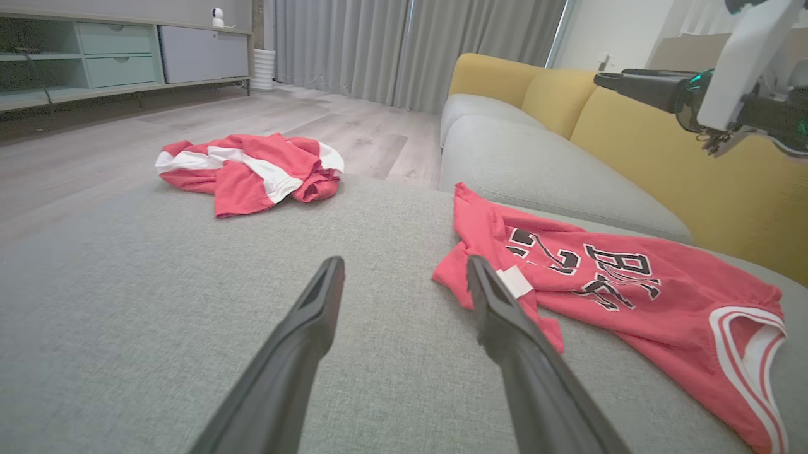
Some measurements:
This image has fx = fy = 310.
Question: Would the white ribbed cylinder have to shift to the right or to the left to be centred horizontally in the shot?
Answer: right

Question: relative to the garment at (250, 169), is the white ribbed cylinder down or up in the photo
Answer: up

Question: Relative to the garment at (250, 169), is the white ribbed cylinder farther from or closer to the camera?
Answer: farther

Question: With the wrist camera held in place, toward which side should the garment at (250, 169) be moved to centre it horizontally in the image?
Answer: right

